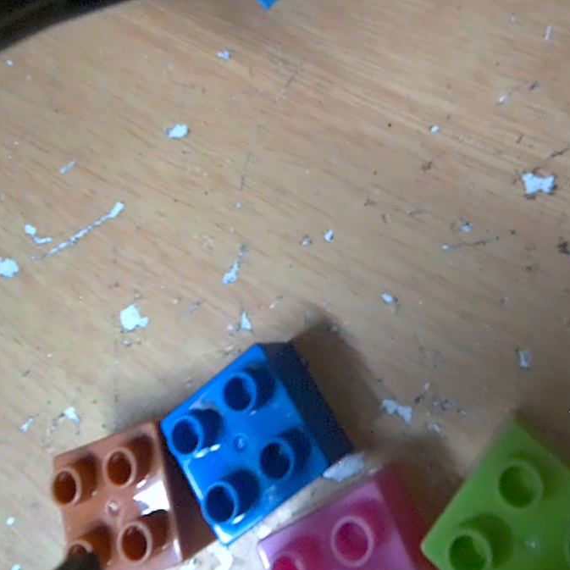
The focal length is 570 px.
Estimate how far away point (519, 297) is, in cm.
13.6
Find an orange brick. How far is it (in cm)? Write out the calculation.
Pixel: (133, 519)
Edges: (63, 530), (187, 484)
Apparent size = √((187 - 63)² + (530 - 484)²) = 132 px
Physical size ≈ 3.3 cm
Depth = focal length × physical size / apparent size = 570 × 3.3 / 132 = 14.2 cm
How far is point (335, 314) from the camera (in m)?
0.148
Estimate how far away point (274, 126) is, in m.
0.159
